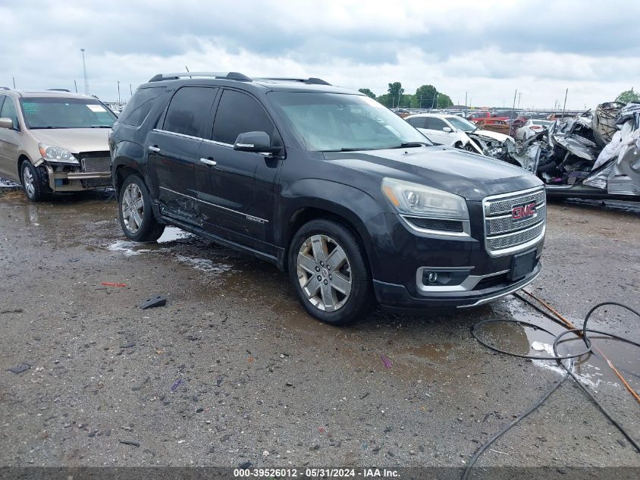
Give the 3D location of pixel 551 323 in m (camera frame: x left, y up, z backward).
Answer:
(-1.96, -0.70, -4.37)

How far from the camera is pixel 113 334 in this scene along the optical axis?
3947 mm

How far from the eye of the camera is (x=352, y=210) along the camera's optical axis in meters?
3.77

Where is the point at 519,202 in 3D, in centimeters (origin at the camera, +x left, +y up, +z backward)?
(-153, 29, -395)

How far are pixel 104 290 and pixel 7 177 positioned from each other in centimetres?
662

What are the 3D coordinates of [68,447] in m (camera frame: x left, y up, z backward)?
(1.30, -1.08, -2.68)

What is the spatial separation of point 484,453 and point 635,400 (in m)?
1.22

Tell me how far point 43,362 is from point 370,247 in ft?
7.81

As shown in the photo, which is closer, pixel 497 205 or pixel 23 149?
pixel 497 205

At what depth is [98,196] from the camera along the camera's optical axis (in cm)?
996

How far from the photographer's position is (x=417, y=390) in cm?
328

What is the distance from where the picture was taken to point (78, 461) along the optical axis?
8.48 ft

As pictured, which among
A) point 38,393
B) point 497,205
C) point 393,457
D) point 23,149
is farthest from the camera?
point 23,149

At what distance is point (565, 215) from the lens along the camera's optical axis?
364 inches

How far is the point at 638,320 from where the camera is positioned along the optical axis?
4.42 metres

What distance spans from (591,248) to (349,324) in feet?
14.3

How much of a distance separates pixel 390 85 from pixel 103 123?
2539 inches

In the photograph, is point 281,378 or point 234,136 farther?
point 234,136

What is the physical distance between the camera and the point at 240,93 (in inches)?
192

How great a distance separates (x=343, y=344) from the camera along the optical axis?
386cm

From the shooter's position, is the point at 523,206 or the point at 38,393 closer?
the point at 38,393

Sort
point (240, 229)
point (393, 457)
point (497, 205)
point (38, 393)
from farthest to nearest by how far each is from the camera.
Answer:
point (240, 229) > point (497, 205) > point (38, 393) > point (393, 457)

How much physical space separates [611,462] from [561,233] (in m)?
5.56
